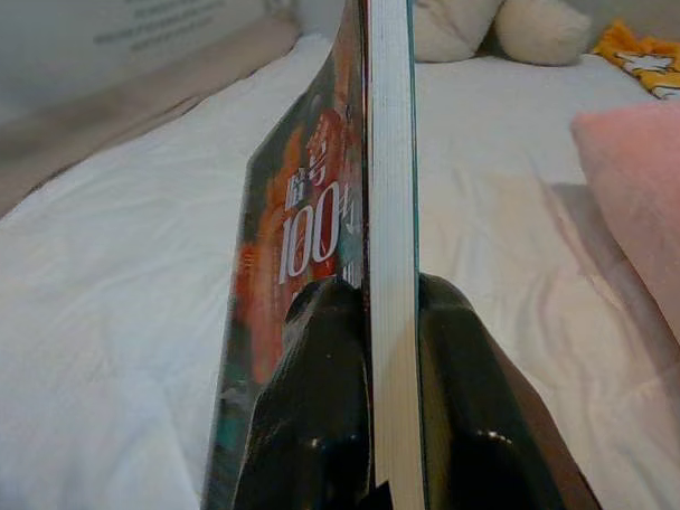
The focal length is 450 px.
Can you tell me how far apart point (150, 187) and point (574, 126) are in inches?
18.46

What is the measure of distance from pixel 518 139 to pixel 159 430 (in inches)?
24.16

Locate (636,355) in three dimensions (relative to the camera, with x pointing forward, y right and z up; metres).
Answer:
(0.323, 0.211, -0.071)

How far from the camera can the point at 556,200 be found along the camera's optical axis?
51.5 cm

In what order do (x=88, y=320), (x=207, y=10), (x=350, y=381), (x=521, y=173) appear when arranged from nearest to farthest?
(x=350, y=381)
(x=88, y=320)
(x=521, y=173)
(x=207, y=10)

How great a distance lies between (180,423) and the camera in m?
0.272

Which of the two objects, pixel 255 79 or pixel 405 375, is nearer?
pixel 405 375

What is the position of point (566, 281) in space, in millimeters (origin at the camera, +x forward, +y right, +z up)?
(396, 197, -23)

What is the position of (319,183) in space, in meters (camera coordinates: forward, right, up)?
(0.153, -0.007, 0.023)

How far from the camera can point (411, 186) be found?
89 millimetres

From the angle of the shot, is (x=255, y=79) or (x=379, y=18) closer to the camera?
(x=379, y=18)

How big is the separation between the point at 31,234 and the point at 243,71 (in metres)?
0.626

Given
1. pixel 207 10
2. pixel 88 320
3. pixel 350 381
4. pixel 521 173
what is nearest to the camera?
pixel 350 381

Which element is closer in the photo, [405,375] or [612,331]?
[405,375]

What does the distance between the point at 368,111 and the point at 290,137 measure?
107 mm

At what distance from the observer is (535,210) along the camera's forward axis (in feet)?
1.627

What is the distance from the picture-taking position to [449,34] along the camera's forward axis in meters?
1.051

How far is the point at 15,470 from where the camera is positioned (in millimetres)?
257

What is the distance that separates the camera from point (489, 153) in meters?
0.627

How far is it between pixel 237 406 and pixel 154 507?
11.0 cm

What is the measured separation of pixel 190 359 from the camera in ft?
1.012

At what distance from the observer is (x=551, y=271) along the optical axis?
0.407 metres

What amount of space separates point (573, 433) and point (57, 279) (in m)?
0.398
